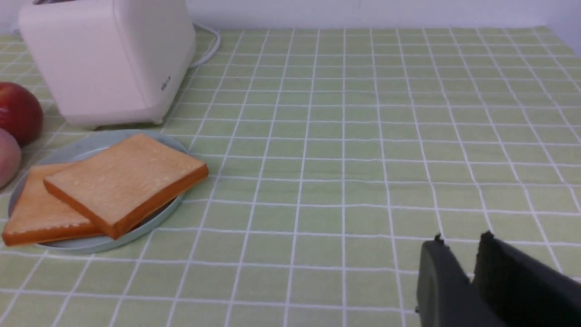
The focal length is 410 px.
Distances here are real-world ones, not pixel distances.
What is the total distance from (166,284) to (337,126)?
286 mm

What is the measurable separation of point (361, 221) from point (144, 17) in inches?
13.84

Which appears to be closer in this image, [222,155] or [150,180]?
[150,180]

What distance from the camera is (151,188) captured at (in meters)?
0.40

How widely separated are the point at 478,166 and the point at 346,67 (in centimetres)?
27.9

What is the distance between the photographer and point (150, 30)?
1.667 ft

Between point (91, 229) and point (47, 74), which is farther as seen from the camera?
point (47, 74)

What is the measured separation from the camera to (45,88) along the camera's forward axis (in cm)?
65.9

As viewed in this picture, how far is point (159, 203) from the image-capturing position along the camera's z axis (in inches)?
15.79

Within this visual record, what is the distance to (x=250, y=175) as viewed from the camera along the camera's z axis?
1.558 ft

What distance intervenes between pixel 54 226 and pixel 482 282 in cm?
39.1

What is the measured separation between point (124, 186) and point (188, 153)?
0.368 ft

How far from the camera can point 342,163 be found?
0.48m

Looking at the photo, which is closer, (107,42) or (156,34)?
(107,42)

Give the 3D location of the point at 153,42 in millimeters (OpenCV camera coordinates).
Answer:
(-182, -159, 515)

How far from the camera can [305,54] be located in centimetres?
70.0

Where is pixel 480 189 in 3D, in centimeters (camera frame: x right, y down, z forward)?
(19.0, 1.9, 43.4)

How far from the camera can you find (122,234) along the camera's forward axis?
37.6 cm

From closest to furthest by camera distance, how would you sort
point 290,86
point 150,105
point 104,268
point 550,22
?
point 104,268 → point 150,105 → point 290,86 → point 550,22

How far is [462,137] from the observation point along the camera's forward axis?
0.50 m

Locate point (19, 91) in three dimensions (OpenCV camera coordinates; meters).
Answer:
(-0.348, -0.099, 0.513)

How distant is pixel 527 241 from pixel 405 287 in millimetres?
127

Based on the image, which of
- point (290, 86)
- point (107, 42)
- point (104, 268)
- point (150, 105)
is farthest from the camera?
point (290, 86)
